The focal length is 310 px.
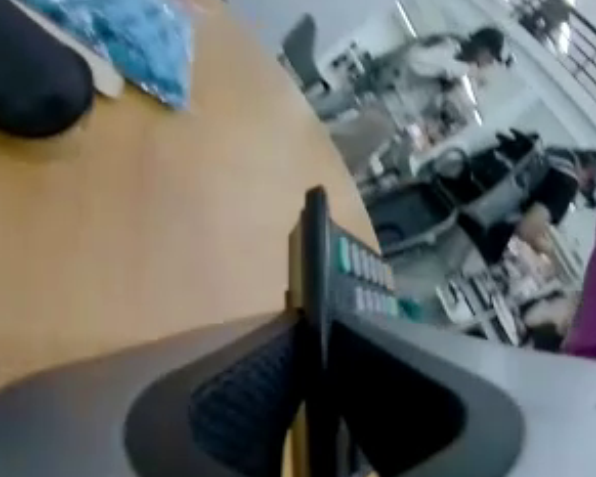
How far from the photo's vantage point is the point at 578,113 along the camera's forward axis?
2.548 metres

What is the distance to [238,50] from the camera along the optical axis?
537 millimetres

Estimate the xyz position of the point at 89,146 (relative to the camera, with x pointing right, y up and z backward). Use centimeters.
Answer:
(-16.7, 6.5, -21.4)

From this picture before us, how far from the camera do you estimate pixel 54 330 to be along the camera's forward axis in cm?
15.6

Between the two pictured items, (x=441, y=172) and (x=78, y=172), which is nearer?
(x=78, y=172)

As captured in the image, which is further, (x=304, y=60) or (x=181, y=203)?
(x=304, y=60)

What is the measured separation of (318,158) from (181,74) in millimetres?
359

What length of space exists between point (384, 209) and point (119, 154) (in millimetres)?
1111

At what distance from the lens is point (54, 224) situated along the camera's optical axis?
0.176 m

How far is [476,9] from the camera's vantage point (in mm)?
3118

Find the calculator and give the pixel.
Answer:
(324, 340)

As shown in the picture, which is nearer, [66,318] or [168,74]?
[66,318]

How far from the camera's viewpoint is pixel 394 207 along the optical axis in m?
1.209

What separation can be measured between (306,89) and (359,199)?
1.283 meters

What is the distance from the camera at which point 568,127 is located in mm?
2662

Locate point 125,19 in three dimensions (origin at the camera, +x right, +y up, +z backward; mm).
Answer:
(-175, 203, -231)

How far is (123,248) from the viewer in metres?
0.213

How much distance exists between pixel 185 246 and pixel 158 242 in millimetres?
25
